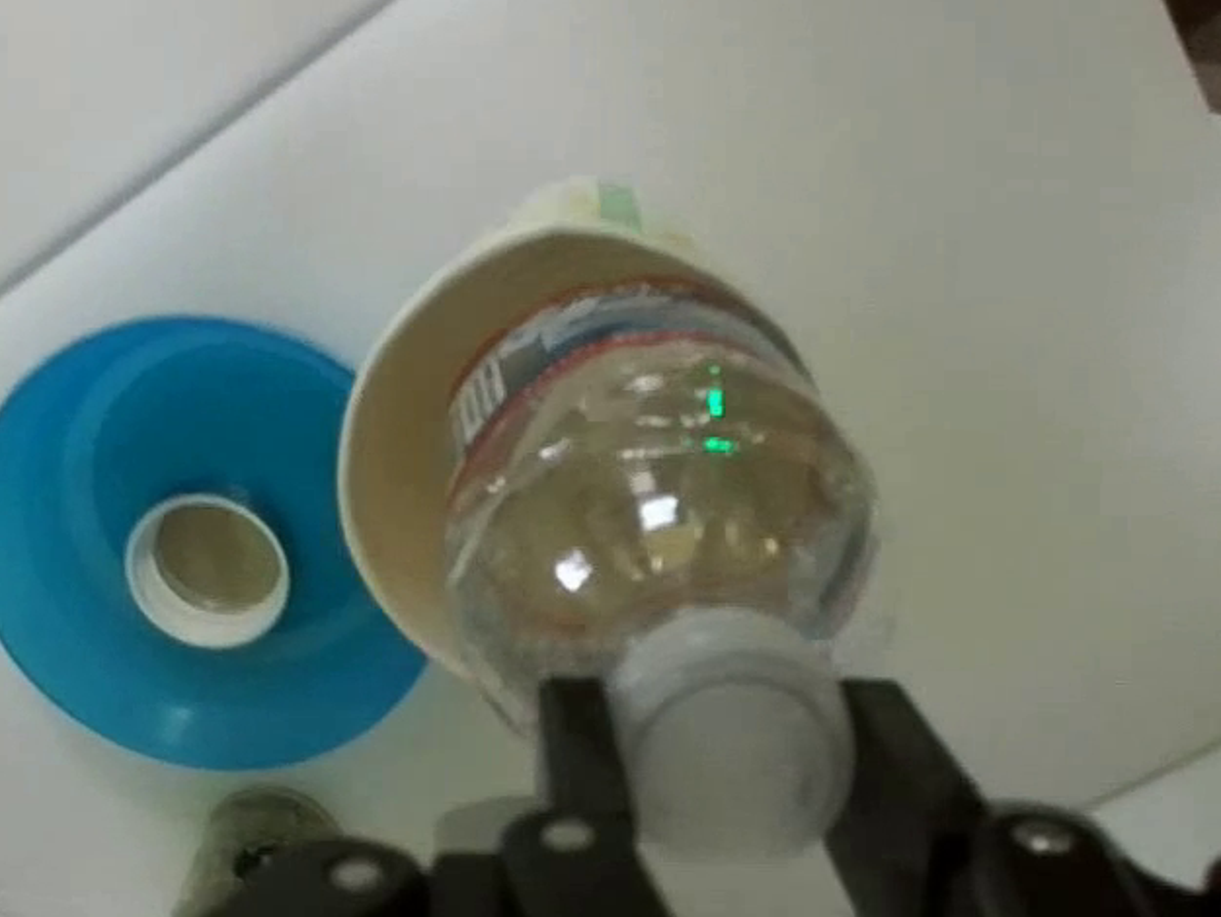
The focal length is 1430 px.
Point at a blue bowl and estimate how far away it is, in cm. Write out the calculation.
Position in the image: (73, 506)
Opposite edges: (124, 325), (234, 772)
Size in the image = √((234 - 124)² + (772 - 325)²) = 460 px
Real size ≈ 11.8 cm
Distance = focal length × real size / size in the image = 1430 × 11.8 / 460 = 36.7 cm
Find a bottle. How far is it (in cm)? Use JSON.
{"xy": [660, 478], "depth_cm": 18.1}
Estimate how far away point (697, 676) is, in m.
0.154
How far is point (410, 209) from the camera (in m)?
0.359
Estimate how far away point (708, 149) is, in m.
0.348
